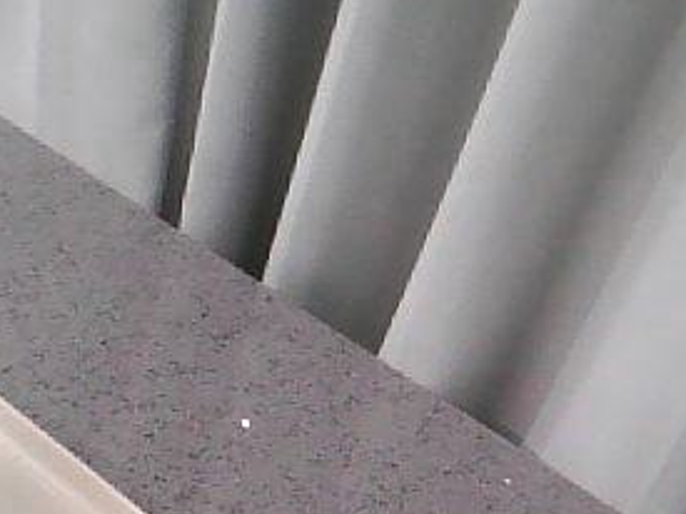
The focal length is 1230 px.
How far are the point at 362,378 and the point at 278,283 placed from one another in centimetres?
8.9

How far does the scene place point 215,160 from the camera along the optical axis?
69.6cm

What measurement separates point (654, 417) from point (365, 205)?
19.4 centimetres

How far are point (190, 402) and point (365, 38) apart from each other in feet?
0.659

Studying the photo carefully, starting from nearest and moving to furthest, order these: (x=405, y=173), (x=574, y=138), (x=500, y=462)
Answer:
(x=574, y=138) < (x=500, y=462) < (x=405, y=173)

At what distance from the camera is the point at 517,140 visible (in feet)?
1.907

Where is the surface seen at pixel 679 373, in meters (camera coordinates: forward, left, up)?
(0.572, -0.157, -0.054)

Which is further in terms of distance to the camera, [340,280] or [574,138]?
[340,280]

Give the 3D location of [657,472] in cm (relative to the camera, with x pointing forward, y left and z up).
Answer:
(59.4, -15.2, -10.4)

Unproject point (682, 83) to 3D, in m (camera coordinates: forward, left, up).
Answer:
(0.561, -0.154, 0.079)

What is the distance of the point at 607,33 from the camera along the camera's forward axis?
21.75 inches

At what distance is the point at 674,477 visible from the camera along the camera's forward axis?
0.590 meters

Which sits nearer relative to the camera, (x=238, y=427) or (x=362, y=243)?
(x=238, y=427)

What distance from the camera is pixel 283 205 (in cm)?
72.5

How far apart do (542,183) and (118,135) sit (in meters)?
0.263

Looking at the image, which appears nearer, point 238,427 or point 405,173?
point 238,427

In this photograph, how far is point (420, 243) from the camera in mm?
679

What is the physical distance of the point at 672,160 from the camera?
570mm

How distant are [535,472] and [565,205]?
136 mm

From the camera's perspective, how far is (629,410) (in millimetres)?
600

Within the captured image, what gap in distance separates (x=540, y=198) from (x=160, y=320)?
205mm

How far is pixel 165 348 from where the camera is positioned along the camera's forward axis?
0.622 m

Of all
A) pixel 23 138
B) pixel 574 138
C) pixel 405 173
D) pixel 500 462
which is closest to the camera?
pixel 574 138
